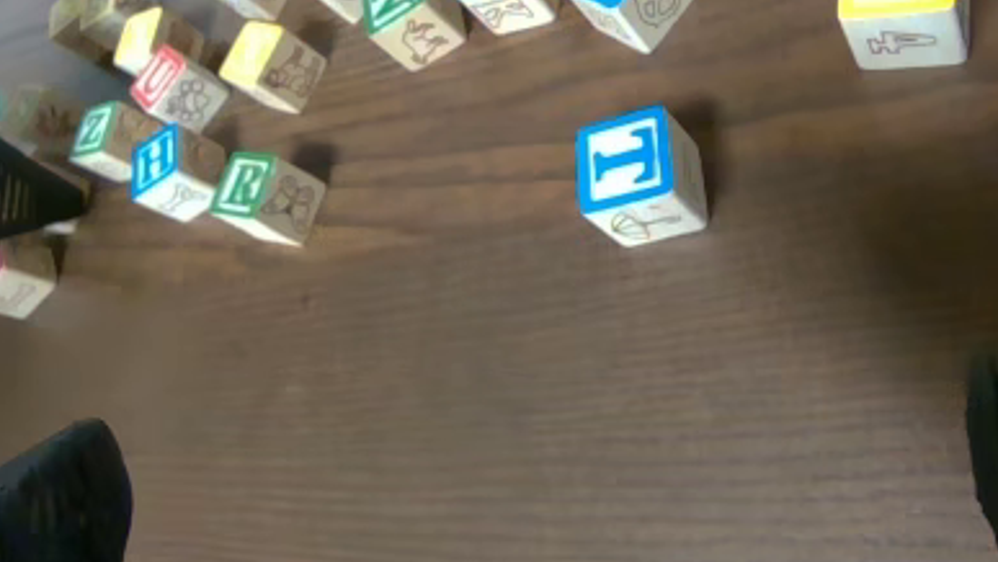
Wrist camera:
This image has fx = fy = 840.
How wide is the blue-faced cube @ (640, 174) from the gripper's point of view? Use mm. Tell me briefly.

Best guess: 38 mm.

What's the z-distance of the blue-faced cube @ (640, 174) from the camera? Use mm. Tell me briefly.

Depth: 246 mm.

